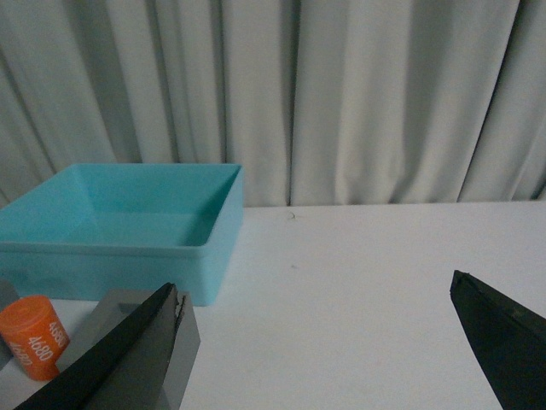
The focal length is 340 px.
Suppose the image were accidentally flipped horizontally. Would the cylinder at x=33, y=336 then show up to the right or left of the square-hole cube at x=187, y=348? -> Right.
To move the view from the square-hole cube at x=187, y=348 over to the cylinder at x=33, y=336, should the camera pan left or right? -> Left.
